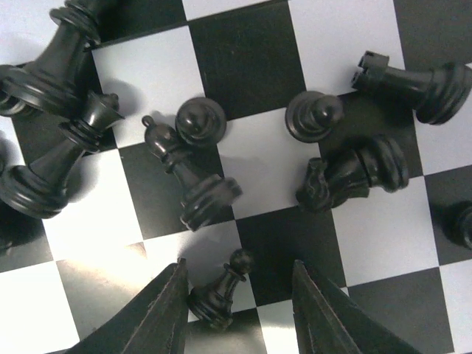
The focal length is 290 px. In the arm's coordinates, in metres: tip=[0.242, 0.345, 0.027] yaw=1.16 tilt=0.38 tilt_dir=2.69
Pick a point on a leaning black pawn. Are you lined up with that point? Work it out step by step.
Leaning black pawn: at (217, 296)
Going straight down, the gripper lands at: (241, 278)
Error right in the picture ≈ -0.007 m
Error up in the picture ≈ -0.003 m
Picture right, in the arm's axes = (cos(yaw), sin(yaw)) = (cos(1.16), sin(1.16)) = (0.399, 0.917)
Picture up, in the arm's axes = (-sin(yaw), cos(yaw)) = (-0.917, 0.399)
Move = error right × picture right + error up × picture up = -0.007 × (0.399, 0.917) + (-0.003) × (-0.917, 0.399) = (0.000, -0.008) m
New position = tip + move = (0.242, 0.345) + (0.000, -0.008) = (0.242, 0.337) m
Length of the move = √(0.000² + (-0.008)²) = 0.008 m
Lined up (within 0.02 m)? 0.008 < 0.02, so yes
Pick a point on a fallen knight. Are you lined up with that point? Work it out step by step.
Fallen knight: at (354, 173)
Going straight down, the gripper lands at: (241, 278)
Error right in the picture ≈ 0.033 m
Error up in the picture ≈ 0.035 m
Picture right, in the arm's axes = (cos(yaw), sin(yaw)) = (cos(1.16), sin(1.16)) = (0.399, 0.917)
Picture up, in the arm's axes = (-sin(yaw), cos(yaw)) = (-0.917, 0.399)
Move = error right × picture right + error up × picture up = 0.033 × (0.399, 0.917) + 0.035 × (-0.917, 0.399) = (-0.019, 0.044) m
New position = tip + move = (0.242, 0.345) + (-0.019, 0.044) = (0.223, 0.389) m
Length of the move = √((-0.019)² + 0.044²) = 0.048 m
Lined up (within 0.02 m)? 0.048 ≥ 0.02, so no
